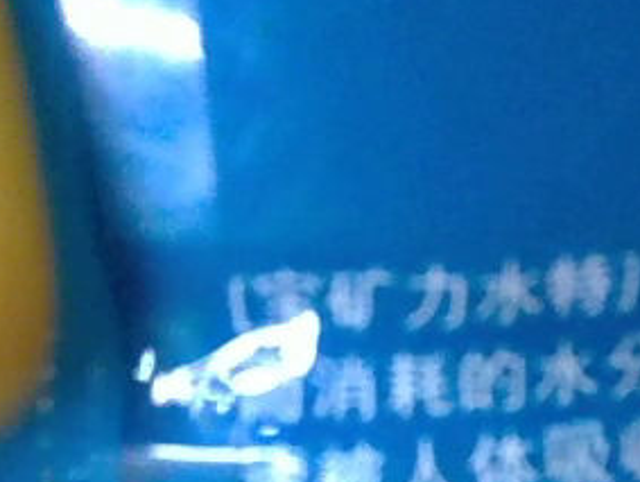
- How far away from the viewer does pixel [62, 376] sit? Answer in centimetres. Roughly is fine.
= 6
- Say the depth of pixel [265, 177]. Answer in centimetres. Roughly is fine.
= 6
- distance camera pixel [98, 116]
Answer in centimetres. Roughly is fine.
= 6
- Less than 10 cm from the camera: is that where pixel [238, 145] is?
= Yes.
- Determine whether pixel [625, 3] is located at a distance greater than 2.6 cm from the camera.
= Yes.
